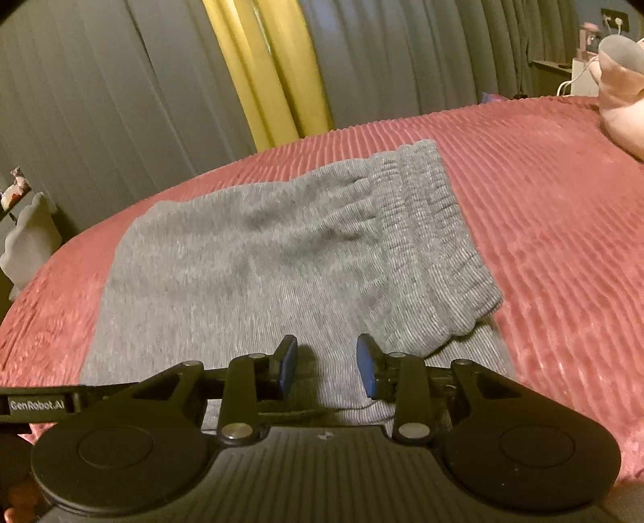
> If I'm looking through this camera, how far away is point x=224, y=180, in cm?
Approximately 50 centimetres.
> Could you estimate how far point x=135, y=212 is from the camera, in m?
Around 0.56 metres.
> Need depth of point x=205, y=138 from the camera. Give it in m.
Roughly 1.09 metres.
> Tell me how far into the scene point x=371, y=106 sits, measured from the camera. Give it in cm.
Around 107 centimetres.
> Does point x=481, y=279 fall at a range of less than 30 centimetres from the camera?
yes
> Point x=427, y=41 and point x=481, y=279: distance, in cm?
Looks like 121 centimetres.
